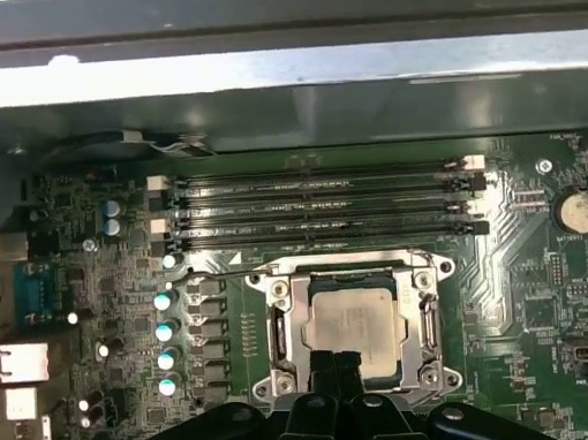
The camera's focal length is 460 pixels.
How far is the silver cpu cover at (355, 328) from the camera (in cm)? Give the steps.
Real size ≈ 8.2 cm
Opposite edges: (267, 334), (439, 324)
Apparent size = √((439 − 267)² + (334 − 324)²) = 172 px
Distance = focal length × real size ÷ apparent size = 460 × 8.2 ÷ 172 = 21.9 cm
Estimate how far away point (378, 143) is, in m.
0.215
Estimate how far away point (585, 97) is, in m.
0.155
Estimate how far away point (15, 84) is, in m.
0.080
